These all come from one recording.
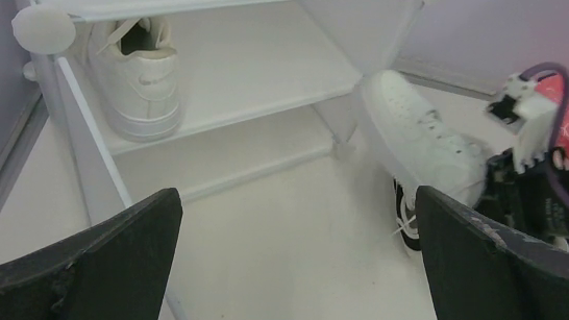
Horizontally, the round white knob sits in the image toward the left.
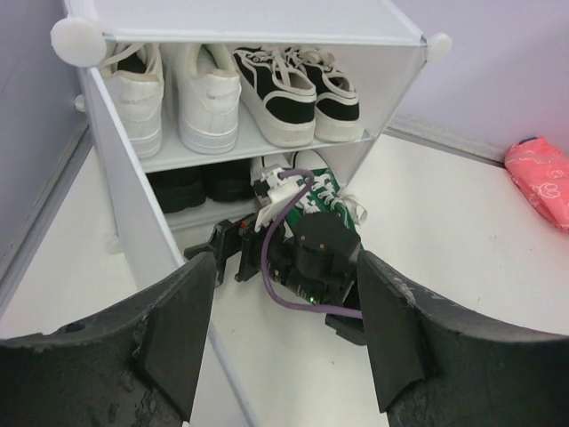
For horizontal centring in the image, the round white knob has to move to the right.
